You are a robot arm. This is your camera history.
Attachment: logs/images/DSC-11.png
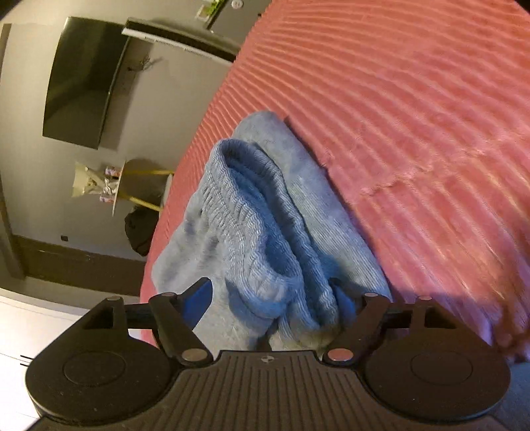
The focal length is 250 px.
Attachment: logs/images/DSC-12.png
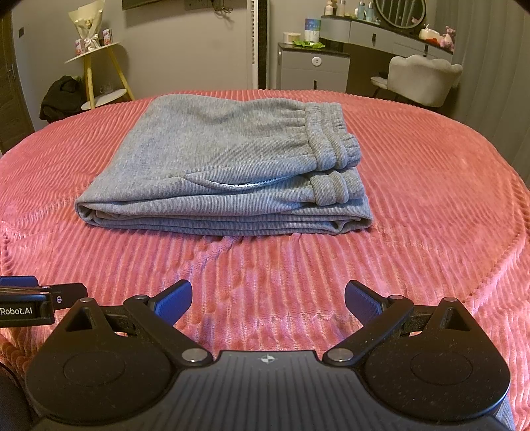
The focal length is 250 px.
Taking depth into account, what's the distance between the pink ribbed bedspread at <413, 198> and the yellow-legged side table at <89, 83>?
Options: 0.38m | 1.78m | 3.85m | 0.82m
1.78m
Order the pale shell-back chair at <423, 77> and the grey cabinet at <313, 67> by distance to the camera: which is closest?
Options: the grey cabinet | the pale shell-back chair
the pale shell-back chair
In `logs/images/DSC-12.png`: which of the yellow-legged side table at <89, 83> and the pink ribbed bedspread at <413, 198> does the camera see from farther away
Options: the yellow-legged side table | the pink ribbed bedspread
the yellow-legged side table
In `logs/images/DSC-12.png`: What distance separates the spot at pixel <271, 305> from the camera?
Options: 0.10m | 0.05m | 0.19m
0.19m
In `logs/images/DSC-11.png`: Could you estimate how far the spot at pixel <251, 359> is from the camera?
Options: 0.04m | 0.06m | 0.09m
0.06m
